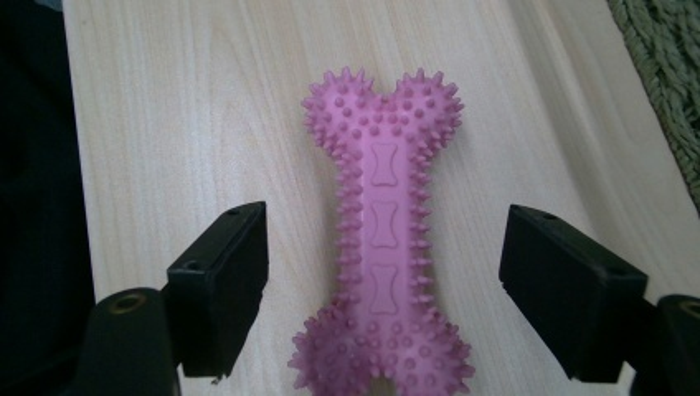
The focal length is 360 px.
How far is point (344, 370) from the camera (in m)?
0.110
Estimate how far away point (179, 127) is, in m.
0.157
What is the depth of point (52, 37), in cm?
24.5
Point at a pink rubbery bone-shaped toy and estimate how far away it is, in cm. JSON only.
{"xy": [380, 334], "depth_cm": 11.2}
